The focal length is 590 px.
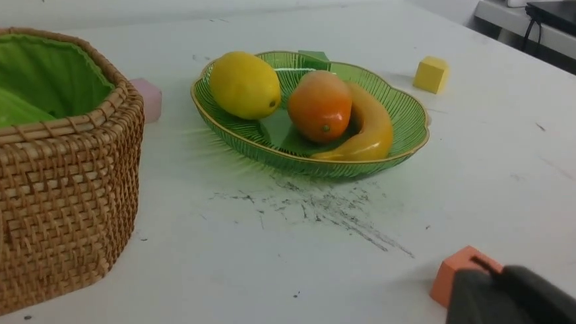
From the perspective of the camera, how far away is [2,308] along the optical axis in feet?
1.154

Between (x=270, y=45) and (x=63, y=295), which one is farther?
(x=270, y=45)

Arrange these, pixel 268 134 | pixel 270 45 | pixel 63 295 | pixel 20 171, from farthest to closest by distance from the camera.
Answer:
pixel 270 45, pixel 268 134, pixel 63 295, pixel 20 171

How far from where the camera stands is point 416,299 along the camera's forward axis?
0.440 m

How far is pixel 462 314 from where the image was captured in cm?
10.9

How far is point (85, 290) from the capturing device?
15.16 inches

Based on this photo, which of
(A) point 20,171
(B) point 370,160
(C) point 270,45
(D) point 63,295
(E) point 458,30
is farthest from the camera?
(E) point 458,30

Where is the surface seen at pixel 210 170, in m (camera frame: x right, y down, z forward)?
(-0.070, 0.008, 0.538)

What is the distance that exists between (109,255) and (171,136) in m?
0.204

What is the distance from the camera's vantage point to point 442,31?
3.492 ft

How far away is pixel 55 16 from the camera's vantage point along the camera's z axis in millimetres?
775

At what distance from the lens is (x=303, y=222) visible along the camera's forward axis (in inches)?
19.54

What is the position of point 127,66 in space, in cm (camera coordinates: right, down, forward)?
(-19.0, -11.4, 70.0)

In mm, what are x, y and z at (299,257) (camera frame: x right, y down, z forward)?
(8, 72, 454)

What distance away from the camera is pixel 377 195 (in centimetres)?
55.4

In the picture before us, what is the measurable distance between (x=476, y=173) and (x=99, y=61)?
0.401 meters

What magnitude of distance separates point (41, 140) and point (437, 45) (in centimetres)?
78.2

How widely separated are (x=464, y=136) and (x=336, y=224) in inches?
10.65

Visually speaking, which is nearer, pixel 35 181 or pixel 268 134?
pixel 35 181

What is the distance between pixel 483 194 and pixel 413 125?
0.102 m

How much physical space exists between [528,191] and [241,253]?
325 mm

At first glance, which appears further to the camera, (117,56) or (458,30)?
(458,30)

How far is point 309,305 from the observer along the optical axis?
0.411 metres
